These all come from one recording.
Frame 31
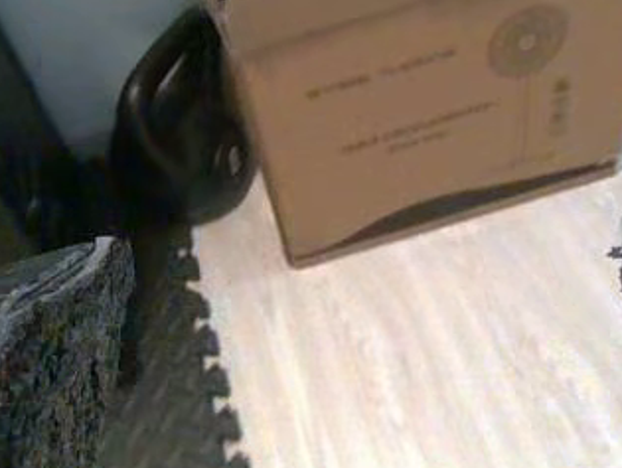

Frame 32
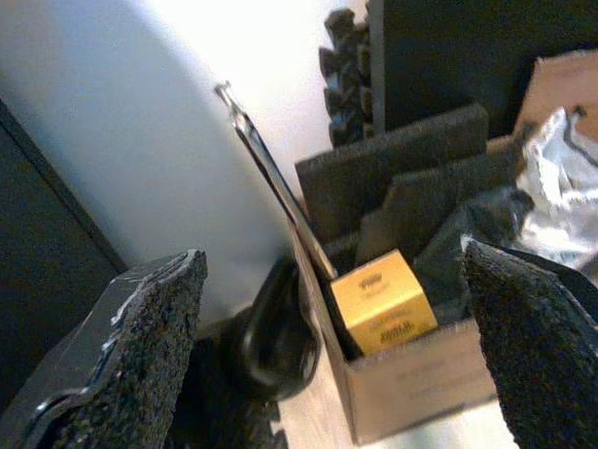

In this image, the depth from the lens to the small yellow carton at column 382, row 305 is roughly nineteen inches.
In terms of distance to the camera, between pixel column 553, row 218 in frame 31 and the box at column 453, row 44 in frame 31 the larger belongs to pixel column 553, row 218 in frame 31.
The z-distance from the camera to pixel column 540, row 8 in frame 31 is thirty inches.
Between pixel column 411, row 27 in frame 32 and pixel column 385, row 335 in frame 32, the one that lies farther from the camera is pixel column 385, row 335 in frame 32.
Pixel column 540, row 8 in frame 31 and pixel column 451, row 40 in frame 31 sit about four inches from each other.
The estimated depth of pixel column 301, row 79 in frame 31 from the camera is thirty inches.
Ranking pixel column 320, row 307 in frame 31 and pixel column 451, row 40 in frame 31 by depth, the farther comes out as pixel column 320, row 307 in frame 31.
